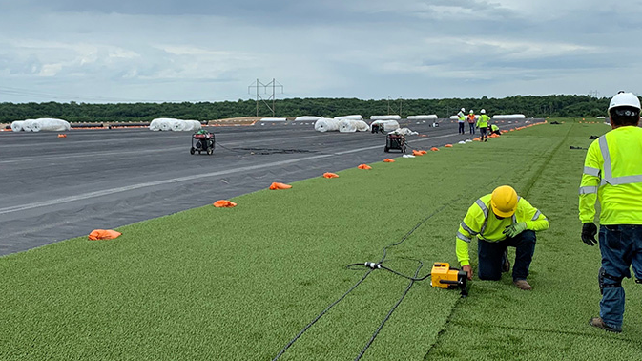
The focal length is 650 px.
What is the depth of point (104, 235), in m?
7.69
